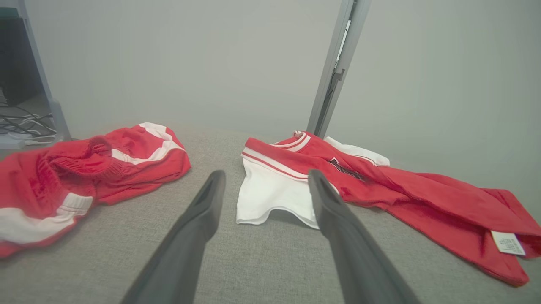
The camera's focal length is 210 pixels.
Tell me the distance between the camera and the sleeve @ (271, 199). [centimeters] 25.0 centimetres
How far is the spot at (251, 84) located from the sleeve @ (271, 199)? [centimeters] 51.7 centimetres
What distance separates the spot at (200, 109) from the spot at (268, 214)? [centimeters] 60.4 centimetres
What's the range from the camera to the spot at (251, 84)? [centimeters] 67.0 centimetres
